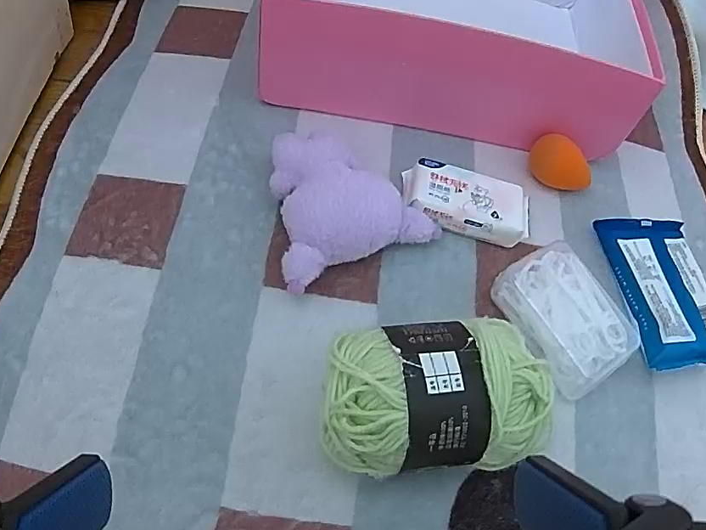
(1) From the camera's view, does the orange sponge egg sit to the right or to the left of the green yarn ball?
Solution: right
(2) If the robot picked up the blue packet and carried it over to the purple plush toy, would it move up or down in the image?
Solution: up
(3) The orange sponge egg is staying where it is; to get the green yarn ball there, must it go farther from the camera or closer to it?
Solution: farther
(4) in this photo, which way does the empty pink box seen at (435,53) have to slide to end up at the blue packet: right or left?
Solution: right
(5) Keeping the camera still, which direction would the white tissue pack have to move to be centred left-to-right in the image? Answer left or right.
Solution: left
(6) quick one: in the image, would the white tissue pack go down or up to get to the green yarn ball?
Solution: down
